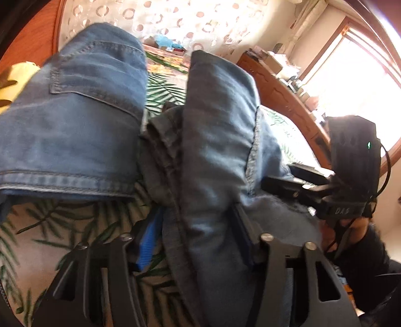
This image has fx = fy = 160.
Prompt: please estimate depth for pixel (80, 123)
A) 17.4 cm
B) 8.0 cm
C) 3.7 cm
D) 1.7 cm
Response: B

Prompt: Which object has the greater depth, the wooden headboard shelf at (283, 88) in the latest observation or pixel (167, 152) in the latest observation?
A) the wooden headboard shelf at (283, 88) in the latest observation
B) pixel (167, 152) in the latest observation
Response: A

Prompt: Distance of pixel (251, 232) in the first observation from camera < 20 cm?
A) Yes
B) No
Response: A

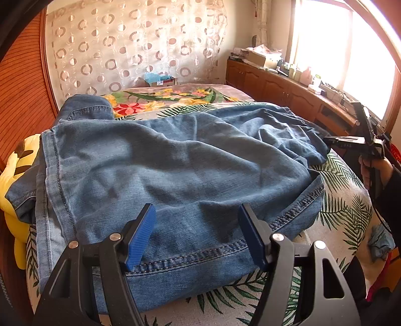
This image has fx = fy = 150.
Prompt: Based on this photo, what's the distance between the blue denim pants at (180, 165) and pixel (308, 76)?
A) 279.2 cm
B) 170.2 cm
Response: B

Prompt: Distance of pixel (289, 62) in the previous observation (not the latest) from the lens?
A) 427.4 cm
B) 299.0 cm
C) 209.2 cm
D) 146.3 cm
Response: D

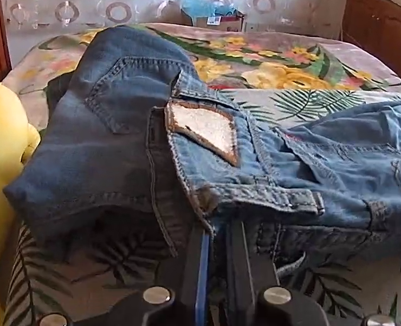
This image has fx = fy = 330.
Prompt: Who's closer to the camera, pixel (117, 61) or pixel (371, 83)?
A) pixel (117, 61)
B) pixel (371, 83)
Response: A

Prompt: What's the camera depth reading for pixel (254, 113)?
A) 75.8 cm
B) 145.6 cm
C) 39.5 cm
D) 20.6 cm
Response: C

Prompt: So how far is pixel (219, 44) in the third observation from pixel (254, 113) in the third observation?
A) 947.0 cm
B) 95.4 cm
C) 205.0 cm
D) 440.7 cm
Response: B

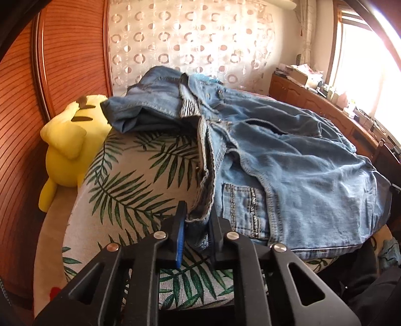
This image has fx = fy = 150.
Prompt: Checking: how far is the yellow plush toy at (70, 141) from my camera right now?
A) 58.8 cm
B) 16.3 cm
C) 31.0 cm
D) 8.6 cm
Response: C

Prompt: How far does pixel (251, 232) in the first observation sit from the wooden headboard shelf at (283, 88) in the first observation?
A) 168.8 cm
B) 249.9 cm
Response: A

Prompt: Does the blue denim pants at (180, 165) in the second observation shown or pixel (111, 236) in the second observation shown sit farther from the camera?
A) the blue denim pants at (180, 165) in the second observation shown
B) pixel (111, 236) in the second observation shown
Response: A

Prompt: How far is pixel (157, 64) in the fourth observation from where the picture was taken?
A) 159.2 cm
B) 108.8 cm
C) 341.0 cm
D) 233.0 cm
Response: A

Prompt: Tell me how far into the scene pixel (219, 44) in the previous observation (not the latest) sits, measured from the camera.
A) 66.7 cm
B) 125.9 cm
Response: B

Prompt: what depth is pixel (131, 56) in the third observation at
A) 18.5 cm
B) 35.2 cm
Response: B

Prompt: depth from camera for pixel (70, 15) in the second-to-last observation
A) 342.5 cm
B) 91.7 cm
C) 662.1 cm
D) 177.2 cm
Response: D

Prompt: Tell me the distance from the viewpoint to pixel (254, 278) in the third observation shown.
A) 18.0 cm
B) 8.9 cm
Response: B

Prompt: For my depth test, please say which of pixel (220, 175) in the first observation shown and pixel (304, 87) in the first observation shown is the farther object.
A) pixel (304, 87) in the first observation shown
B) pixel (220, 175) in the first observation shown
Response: A

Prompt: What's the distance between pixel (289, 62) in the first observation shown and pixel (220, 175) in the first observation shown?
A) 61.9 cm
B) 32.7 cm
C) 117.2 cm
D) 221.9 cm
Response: D

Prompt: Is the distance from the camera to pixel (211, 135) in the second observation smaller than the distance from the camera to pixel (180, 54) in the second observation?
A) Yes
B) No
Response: A

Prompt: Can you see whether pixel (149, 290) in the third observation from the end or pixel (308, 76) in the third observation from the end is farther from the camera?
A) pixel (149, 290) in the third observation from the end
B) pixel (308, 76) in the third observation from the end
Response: B

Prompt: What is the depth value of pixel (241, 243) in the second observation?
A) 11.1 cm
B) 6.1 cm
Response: A

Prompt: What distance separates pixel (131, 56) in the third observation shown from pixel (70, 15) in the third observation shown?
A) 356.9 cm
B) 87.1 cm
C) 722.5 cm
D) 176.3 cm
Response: D

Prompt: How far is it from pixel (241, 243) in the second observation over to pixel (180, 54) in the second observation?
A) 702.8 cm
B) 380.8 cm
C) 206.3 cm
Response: C

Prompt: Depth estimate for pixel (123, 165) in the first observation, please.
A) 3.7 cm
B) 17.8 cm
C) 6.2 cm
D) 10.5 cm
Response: D

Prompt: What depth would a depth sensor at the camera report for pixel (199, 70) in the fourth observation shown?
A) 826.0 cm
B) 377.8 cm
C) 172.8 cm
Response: C

